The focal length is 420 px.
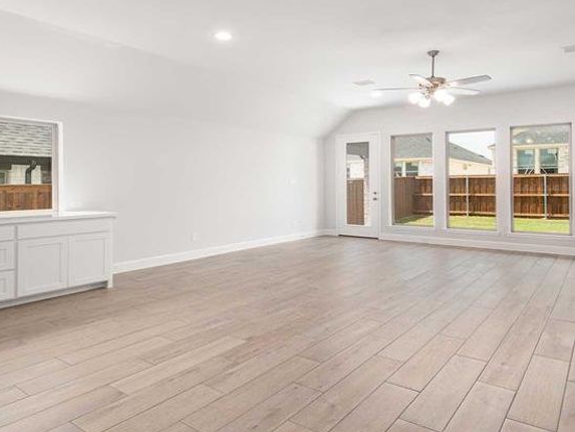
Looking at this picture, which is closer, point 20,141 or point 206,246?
point 20,141

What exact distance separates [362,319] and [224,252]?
13.2ft

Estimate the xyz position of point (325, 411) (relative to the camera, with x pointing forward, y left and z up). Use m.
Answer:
(2.23, -0.20, -0.99)

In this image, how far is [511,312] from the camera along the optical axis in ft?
12.4

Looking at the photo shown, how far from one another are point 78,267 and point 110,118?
2.14 meters

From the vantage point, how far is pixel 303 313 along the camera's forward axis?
12.6ft

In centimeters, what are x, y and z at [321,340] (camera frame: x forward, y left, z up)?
(321, -26, -92)

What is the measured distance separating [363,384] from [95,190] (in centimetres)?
446

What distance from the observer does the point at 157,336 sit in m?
3.38

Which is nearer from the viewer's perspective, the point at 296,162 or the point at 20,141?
the point at 20,141

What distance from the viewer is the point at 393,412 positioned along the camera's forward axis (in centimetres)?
220

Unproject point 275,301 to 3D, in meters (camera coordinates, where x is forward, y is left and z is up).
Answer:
(4.27, 0.11, -0.84)

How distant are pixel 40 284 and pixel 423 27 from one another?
465cm

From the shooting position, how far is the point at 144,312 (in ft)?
13.1

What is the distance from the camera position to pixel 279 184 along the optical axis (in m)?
8.43

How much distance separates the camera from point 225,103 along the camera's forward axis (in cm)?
658

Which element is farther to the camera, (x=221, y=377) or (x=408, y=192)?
(x=408, y=192)

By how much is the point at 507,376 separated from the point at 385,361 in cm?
73

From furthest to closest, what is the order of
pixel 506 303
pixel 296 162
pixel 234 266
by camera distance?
pixel 296 162, pixel 234 266, pixel 506 303

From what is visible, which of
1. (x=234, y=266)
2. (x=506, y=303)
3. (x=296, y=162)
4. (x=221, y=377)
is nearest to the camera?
(x=221, y=377)

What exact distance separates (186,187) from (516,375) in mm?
5263

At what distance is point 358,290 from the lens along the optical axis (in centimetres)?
462

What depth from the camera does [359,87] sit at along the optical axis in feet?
21.9
